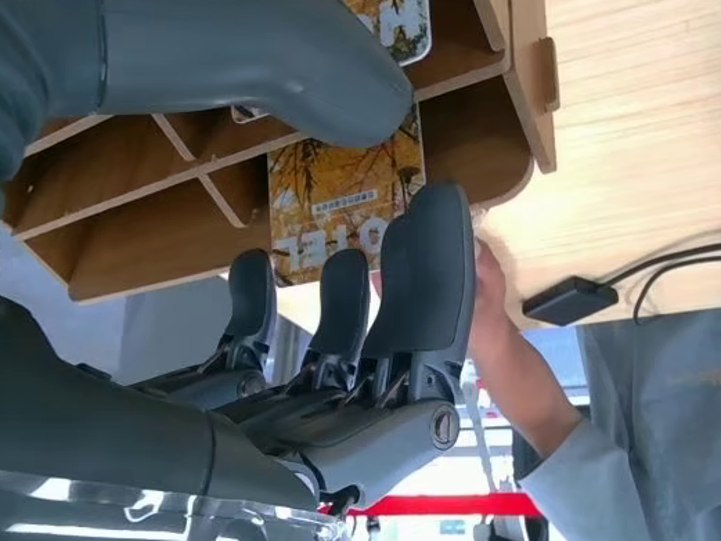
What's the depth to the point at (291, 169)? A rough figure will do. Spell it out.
Twenty centimetres

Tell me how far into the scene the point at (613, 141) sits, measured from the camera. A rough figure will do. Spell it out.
Thirty-five centimetres

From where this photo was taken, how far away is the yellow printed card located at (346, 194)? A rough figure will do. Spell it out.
Nineteen centimetres

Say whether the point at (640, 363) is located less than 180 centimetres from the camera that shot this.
Yes

